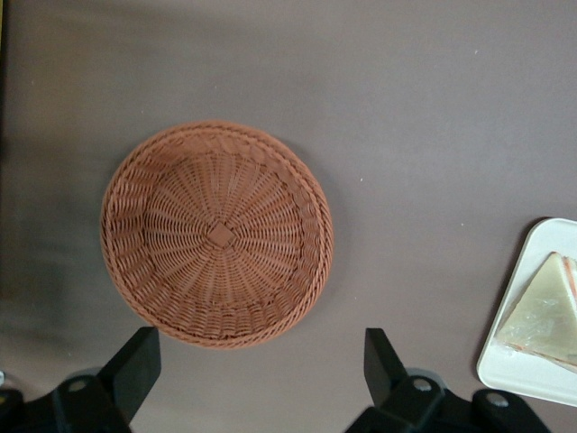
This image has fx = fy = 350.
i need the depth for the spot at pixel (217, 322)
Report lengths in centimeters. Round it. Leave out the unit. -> 48
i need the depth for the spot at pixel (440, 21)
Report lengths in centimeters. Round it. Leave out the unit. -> 42
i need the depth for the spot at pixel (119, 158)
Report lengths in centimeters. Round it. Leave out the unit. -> 47
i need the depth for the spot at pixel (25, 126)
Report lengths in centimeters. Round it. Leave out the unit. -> 46
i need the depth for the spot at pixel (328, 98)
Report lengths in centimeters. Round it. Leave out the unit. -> 44
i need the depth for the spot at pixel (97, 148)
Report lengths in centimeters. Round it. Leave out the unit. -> 47
